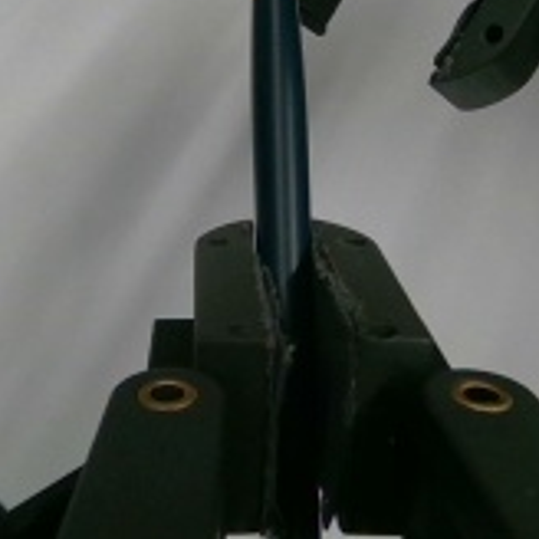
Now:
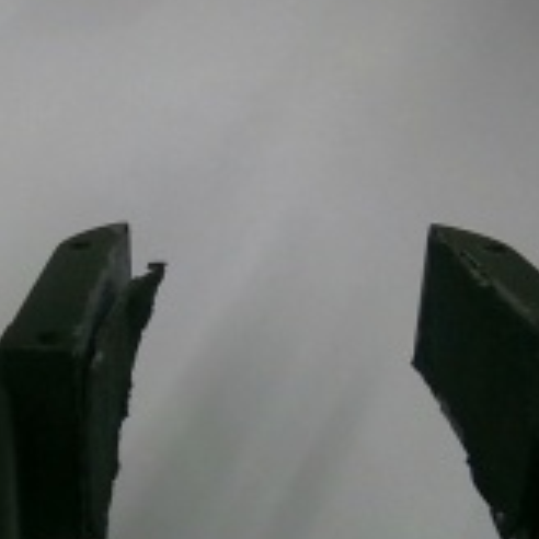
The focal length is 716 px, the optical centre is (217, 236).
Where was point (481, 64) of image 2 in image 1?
[404, 195]
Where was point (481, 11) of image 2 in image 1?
[402, 130]
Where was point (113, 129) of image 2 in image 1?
[28, 317]
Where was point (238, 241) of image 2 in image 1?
hidden
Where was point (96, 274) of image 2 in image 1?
on the gripper
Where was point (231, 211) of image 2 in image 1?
hidden
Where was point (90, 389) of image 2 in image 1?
on the gripper
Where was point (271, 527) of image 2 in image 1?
out of view
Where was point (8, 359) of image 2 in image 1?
on the gripper
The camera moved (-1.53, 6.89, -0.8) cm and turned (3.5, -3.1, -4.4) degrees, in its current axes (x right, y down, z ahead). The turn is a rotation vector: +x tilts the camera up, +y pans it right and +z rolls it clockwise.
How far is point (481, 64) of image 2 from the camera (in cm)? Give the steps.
In image 1: (404, 195)
Lens distortion: small
Without the rotation = (404, 195) rotated by (-3.5, 3.1, 4.4) degrees = (447, 255)
Shift in y = 255 - 64 = 191 px
Pixels from centre = 255 - 236 = 19 px
Depth = (focal length * move down - pixels from centre * move ahead) / shift = (716 * 6.89 - 19 * (-0.8)) / 191 = (4933.24 - (-15.2)) / 191 = 4948.44 / 191 = 25.9 cm
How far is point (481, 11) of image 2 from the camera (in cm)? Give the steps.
In image 1: (402, 130)
Lens distortion: small
Without the rotation = (402, 130) rotated by (-3.5, 3.1, 4.4) degrees = (449, 189)
Shift in y = 189 - 11 = 178 px
Pixels from centre = 189 - 236 = -47 px
Depth = (focal length * move down - pixels from centre * move ahead) / shift = (716 * 6.89 - (-47) * (-0.8)) / 178 = (4933.24 - 37.6) / 178 = 4895.64 / 178 = 27.5 cm
